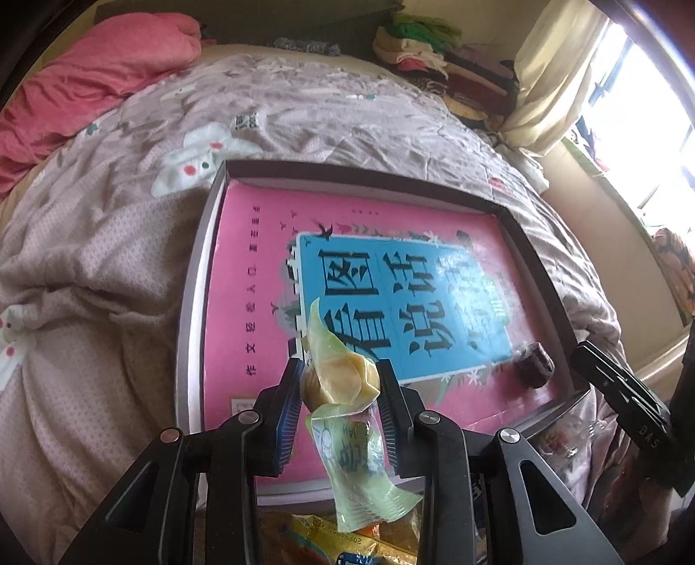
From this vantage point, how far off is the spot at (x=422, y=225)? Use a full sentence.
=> In camera coordinates, the spot at (x=422, y=225) has a depth of 23.6 cm.
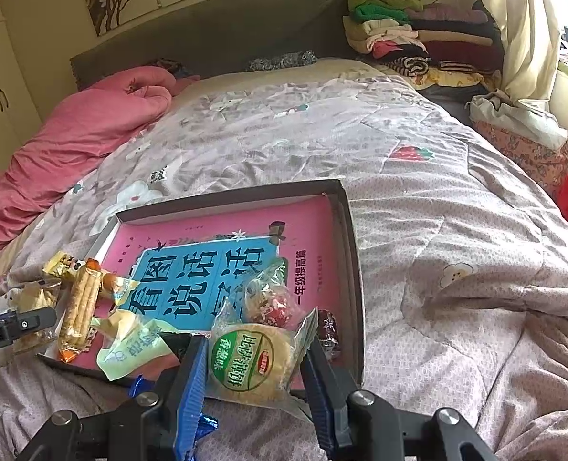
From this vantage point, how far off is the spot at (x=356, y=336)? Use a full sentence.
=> In camera coordinates, the spot at (x=356, y=336) has a depth of 18.5 cm.
